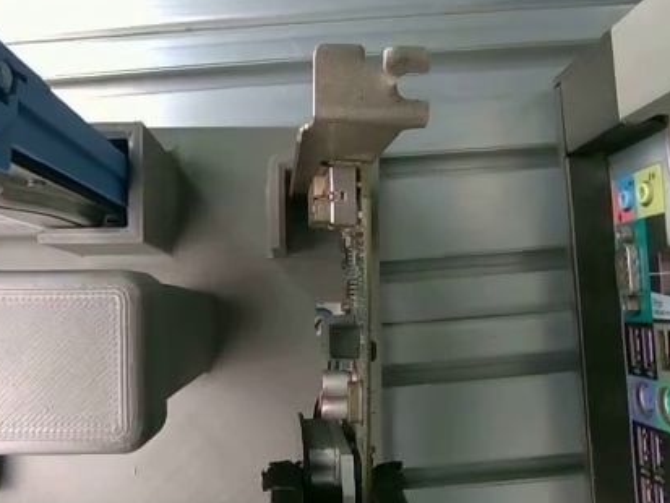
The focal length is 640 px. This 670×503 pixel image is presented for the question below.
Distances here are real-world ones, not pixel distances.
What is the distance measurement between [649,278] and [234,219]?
0.145 m

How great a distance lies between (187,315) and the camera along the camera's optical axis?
170 millimetres

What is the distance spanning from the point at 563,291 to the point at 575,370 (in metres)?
0.031

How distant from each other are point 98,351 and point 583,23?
23.4 centimetres

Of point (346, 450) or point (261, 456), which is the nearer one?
point (346, 450)

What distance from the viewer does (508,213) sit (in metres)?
0.249

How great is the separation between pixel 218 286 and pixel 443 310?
0.086 meters

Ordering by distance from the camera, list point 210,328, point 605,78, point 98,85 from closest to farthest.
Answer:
1. point 605,78
2. point 210,328
3. point 98,85

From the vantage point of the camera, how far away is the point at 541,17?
0.257m

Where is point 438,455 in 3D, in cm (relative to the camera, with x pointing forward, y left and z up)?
(24.1, -4.0, -7.8)

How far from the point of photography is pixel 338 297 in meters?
0.239

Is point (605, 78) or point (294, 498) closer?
point (294, 498)

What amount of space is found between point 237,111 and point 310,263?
0.066 meters

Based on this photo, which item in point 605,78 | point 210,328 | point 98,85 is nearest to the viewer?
point 605,78

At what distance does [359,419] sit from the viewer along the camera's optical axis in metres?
0.158

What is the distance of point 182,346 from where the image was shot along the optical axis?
0.152 m

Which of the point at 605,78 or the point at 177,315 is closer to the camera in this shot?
the point at 177,315

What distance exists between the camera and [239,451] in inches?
9.17

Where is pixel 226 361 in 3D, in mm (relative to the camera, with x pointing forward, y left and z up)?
(235, 41, -41)

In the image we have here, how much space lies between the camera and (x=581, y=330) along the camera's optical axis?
229 mm

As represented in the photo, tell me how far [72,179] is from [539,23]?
0.619 feet

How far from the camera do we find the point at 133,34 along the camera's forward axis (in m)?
0.250

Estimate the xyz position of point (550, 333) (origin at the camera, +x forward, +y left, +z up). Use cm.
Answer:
(24.6, -8.3, -3.2)
